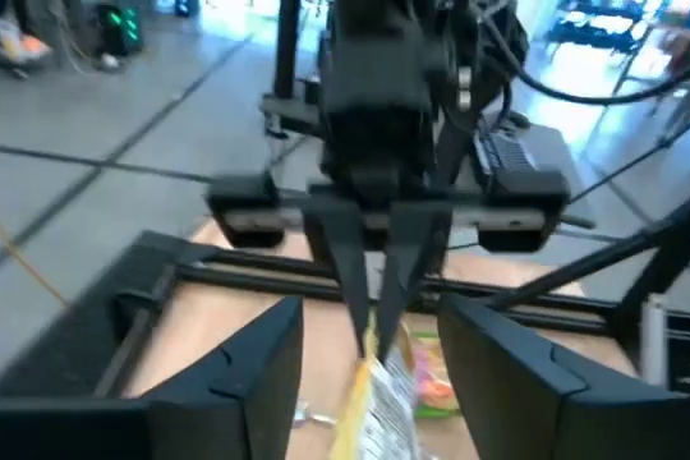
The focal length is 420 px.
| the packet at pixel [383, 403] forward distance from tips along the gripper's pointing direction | 3.3 centimetres |
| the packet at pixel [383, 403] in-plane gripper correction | Right: 1.1 centimetres; down: 6.2 centimetres |
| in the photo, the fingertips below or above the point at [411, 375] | Above |
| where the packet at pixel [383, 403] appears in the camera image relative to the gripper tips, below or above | Below |
